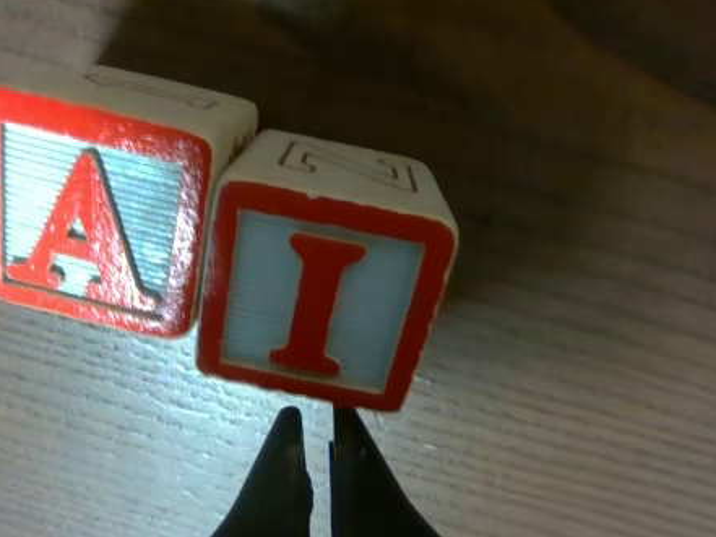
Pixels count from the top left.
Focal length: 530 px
The real-world distance between the spot at column 288, row 432 and the spot at column 369, row 377 is approximately 2.0 centimeters.
Between the spot at column 296, row 386 and the spot at column 668, row 373, the one lying at greater depth is the spot at column 668, row 373.
Looking through the camera, the spot at column 369, row 377 is about 7.1 centimeters away.
The spot at column 288, row 432 is at a depth of 8.2 centimeters.
The depth of the spot at column 286, row 90 is 8.5 centimeters.
The distance from the camera to the spot at column 25, row 296 comes out to 6.7 centimeters.
